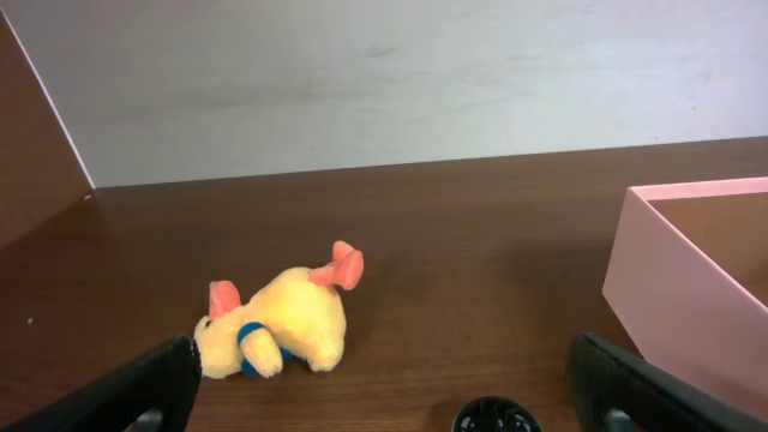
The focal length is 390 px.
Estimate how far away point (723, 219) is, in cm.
28.5
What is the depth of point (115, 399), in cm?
6.8
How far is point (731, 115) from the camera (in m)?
0.564
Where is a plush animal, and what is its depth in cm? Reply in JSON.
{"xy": [289, 324], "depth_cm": 28.3}
